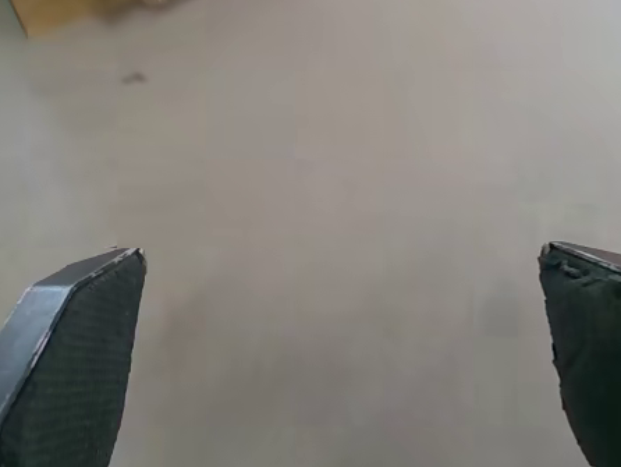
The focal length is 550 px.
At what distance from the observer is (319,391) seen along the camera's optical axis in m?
0.118

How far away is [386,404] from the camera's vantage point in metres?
0.111

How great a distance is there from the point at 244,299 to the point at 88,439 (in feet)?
0.221

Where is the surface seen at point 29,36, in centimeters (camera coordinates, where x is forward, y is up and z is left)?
(23.5, 8.7, 12.3)

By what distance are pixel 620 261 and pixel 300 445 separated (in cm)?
6.4

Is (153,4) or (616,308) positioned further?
(153,4)

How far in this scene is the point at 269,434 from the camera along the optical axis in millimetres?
107

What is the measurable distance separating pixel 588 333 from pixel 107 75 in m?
0.193

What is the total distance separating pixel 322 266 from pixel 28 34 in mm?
168

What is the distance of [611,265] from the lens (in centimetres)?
8.2

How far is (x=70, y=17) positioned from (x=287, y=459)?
20.7 cm

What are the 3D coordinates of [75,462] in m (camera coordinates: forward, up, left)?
(0.068, -0.029, 0.029)

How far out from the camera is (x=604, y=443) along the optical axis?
79 millimetres

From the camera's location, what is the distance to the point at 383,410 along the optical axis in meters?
0.110

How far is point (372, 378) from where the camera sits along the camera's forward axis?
0.390 ft

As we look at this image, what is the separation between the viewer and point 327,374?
0.121 metres

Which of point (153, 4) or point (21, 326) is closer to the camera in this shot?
point (21, 326)

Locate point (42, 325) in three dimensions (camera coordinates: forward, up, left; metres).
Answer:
(0.065, -0.011, 0.033)

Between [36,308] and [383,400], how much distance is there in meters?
0.071

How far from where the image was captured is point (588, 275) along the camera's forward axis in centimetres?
8.5
